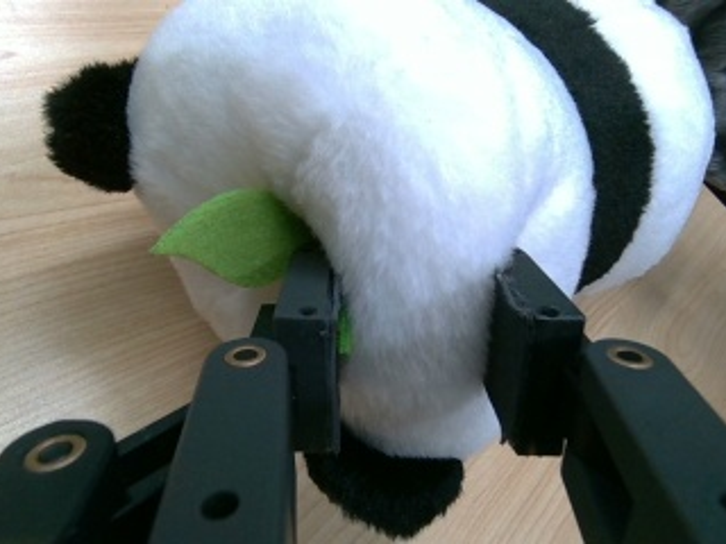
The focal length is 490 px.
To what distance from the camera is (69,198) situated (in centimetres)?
17.0

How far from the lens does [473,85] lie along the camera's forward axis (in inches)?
3.88

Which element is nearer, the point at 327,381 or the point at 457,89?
the point at 327,381

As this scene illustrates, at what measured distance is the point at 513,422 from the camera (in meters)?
0.081

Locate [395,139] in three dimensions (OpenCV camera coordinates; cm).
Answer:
(0.6, -2.3, 8.4)

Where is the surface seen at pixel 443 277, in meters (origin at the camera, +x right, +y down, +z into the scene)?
(0.014, 0.001, 0.086)

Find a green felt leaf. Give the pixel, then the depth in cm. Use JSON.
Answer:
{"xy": [232, 234], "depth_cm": 9.7}

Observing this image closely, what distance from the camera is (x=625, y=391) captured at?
65 mm

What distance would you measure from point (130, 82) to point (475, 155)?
76mm

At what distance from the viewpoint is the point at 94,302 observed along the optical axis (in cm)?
15.6

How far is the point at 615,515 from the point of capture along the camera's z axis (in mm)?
66

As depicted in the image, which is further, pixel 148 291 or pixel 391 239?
pixel 148 291

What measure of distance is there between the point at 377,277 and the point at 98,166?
0.245ft

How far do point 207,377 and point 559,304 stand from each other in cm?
5.4

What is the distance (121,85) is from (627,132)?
13.2cm

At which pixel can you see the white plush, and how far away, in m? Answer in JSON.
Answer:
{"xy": [420, 205], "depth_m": 0.084}

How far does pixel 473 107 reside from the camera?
0.098m

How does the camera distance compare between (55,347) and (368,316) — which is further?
(55,347)

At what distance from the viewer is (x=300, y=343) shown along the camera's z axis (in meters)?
0.075
